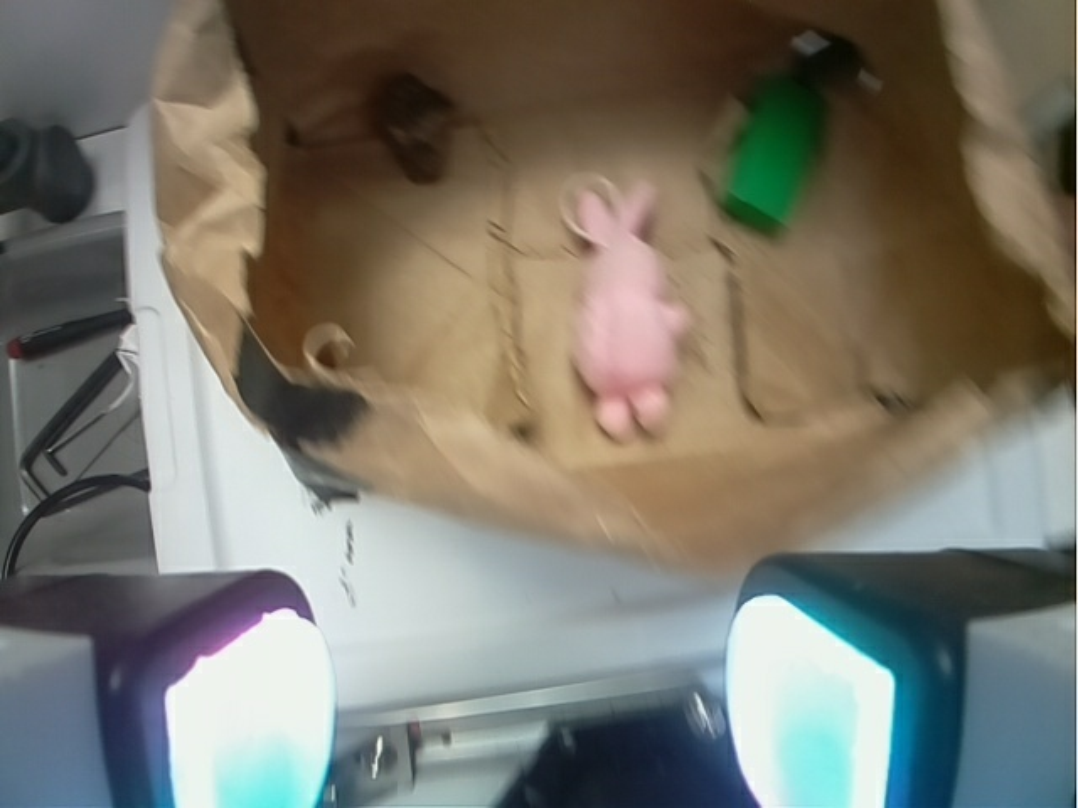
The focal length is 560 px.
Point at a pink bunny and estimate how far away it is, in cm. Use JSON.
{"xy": [630, 327], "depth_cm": 23.4}
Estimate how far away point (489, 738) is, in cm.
22.6
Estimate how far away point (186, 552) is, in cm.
24.1
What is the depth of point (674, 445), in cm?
23.6
